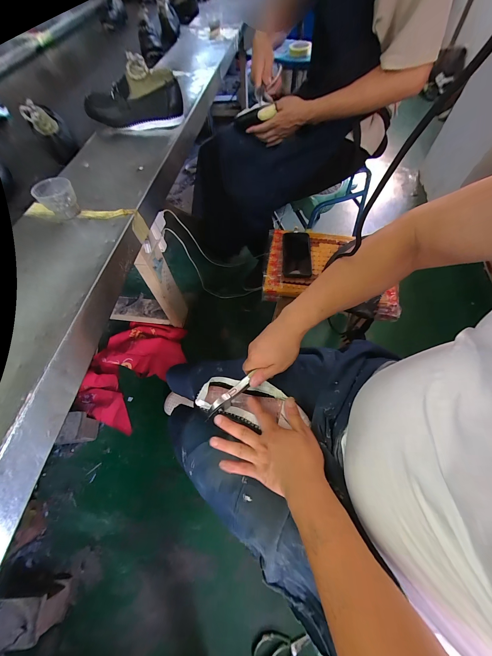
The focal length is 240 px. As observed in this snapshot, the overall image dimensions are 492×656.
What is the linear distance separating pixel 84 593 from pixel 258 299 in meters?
1.14

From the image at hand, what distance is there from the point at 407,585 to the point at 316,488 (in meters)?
0.12

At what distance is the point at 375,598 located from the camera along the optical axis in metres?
0.23

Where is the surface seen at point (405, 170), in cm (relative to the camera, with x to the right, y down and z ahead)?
(95.3, -93.9, 144.9)

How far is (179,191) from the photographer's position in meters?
1.38

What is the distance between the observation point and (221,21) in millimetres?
1004

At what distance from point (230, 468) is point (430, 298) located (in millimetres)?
1194

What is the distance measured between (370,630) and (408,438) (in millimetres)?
167

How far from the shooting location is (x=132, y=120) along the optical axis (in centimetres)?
60.4

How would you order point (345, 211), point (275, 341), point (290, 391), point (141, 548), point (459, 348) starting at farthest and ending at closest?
point (345, 211) > point (141, 548) > point (290, 391) > point (275, 341) > point (459, 348)

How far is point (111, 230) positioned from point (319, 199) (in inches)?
30.52

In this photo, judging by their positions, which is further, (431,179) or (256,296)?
(431,179)

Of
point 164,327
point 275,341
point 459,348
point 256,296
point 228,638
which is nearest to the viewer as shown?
point 459,348

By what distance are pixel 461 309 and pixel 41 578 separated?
1.78 metres

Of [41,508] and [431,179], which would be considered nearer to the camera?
[41,508]

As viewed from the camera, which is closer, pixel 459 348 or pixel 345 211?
pixel 459 348

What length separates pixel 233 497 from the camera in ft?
1.25

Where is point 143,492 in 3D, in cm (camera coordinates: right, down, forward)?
(-34.6, 55.0, 81.5)

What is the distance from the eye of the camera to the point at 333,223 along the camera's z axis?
136.3cm

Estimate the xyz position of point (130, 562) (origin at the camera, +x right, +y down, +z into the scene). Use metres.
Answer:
(-0.352, 0.714, 0.739)

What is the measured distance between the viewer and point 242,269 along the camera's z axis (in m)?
1.07

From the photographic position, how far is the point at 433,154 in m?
1.32

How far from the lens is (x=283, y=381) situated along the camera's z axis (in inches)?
17.50
